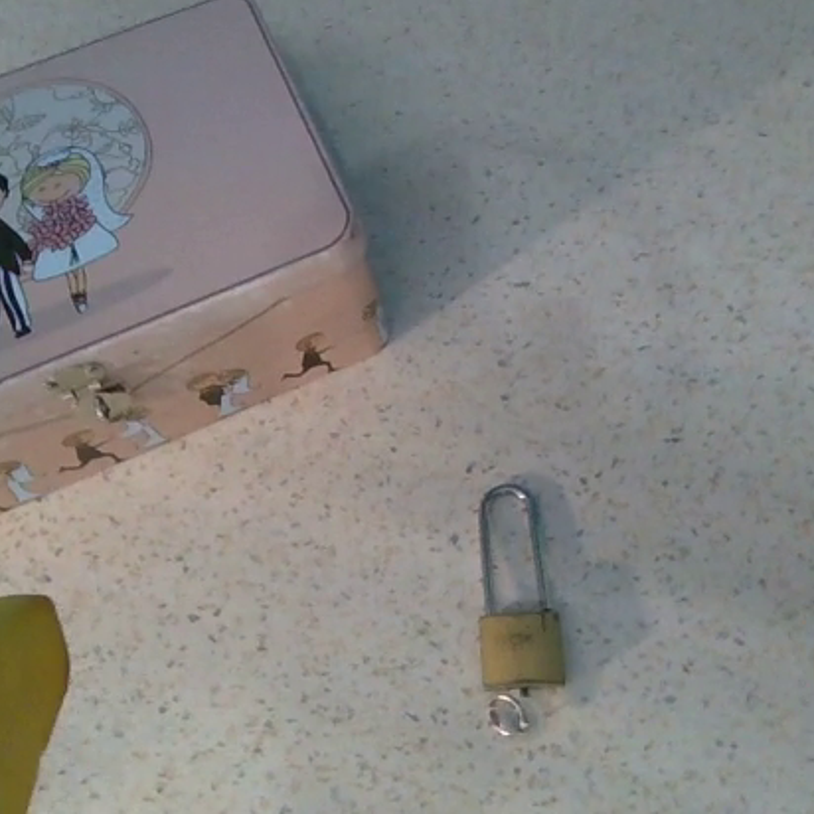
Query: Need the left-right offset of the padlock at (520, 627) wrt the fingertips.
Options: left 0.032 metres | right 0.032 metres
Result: right 0.032 metres
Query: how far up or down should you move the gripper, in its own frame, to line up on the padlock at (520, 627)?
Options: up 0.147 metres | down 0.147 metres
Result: down 0.147 metres
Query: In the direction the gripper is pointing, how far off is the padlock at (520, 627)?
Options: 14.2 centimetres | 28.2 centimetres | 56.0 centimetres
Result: 14.2 centimetres
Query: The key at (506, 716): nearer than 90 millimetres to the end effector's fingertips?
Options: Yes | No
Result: No
